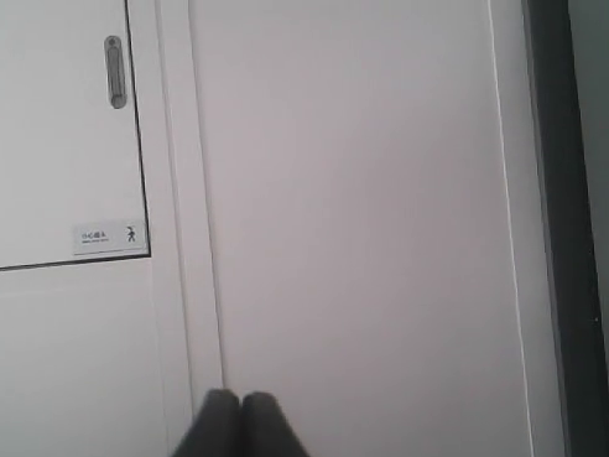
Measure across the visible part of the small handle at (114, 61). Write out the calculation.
Real size ≈ 12.0 cm
Opposite edges: (112, 36), (118, 108)
Size in pixels = sqrt((118 - 112)^2 + (108 - 36)^2) = 72 px
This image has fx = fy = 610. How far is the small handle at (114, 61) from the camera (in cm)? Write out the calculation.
Distance = focal length * real size / size in pixels = 610 * 12.0 / 72 = 101.7 cm
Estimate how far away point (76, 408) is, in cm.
104.1
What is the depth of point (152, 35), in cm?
100.1
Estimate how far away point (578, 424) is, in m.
0.86
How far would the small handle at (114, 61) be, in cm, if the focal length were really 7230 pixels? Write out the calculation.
Distance = focal length * real size / size in pixels = 7230 * 12.0 / 72 = 1205.0 cm
